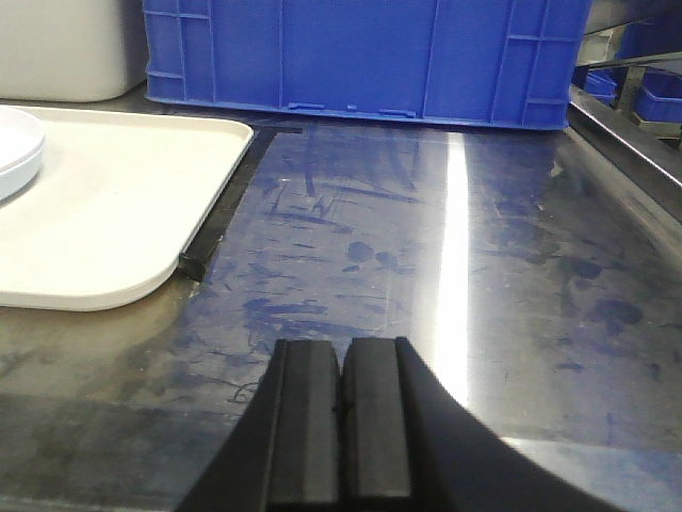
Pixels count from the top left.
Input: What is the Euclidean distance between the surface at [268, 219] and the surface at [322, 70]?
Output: Approx. 0.225 metres.
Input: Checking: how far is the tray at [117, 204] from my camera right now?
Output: Approx. 0.326 metres.
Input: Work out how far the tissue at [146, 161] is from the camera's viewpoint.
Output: Not in frame.
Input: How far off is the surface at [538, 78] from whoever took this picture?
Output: Approx. 0.480 metres.
